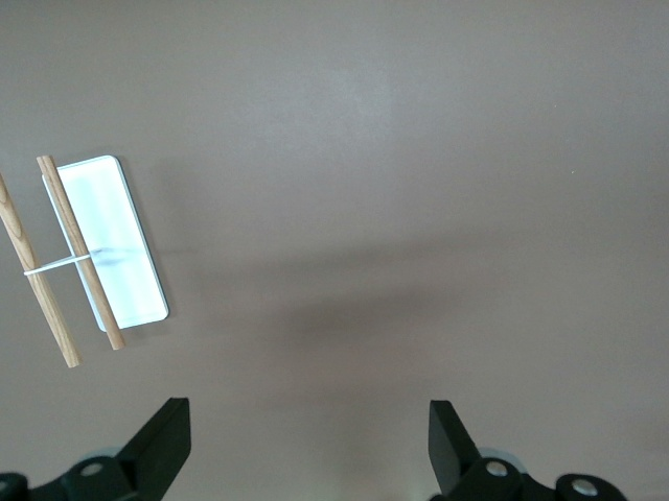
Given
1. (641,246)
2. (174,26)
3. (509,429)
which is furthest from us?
(509,429)

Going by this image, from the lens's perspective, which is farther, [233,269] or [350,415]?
[350,415]

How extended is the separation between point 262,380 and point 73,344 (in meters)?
0.26

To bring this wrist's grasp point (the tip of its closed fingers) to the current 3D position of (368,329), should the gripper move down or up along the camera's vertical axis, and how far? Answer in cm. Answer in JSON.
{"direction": "down", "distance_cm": 4.6}

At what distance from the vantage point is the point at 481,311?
1.899ft

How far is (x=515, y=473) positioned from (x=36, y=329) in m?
0.70

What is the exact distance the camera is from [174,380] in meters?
0.61

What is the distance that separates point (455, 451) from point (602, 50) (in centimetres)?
56.8

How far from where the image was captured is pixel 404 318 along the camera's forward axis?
1.914 ft

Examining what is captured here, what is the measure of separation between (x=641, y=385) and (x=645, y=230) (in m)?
0.24

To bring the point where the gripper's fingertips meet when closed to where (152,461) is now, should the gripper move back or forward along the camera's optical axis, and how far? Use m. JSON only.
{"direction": "back", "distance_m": 0.045}

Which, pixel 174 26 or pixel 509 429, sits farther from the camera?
pixel 509 429

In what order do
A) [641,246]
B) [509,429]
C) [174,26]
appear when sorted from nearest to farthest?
[174,26]
[641,246]
[509,429]

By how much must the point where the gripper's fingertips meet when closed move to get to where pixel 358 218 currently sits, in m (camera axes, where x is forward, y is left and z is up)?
(0.385, -0.038, 0.111)

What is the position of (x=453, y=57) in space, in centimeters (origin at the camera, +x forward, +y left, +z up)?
(49.8, -14.3, 24.4)

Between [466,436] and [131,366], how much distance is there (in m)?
0.61

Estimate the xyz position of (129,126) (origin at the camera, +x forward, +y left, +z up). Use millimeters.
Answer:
(524, 272, 167)

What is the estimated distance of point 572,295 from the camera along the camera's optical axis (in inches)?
22.47

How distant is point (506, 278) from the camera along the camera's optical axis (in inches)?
22.30

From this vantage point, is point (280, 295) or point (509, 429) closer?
point (280, 295)

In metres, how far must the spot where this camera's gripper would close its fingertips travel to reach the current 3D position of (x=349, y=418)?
0.50

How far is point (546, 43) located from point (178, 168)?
0.49 meters

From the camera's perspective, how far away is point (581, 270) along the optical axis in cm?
56.2

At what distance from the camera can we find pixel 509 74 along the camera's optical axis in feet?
1.65

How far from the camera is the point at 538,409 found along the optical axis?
0.62 meters

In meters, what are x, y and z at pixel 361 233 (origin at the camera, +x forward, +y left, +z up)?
(0.554, -0.032, 0.030)

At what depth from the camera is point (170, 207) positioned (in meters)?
0.55
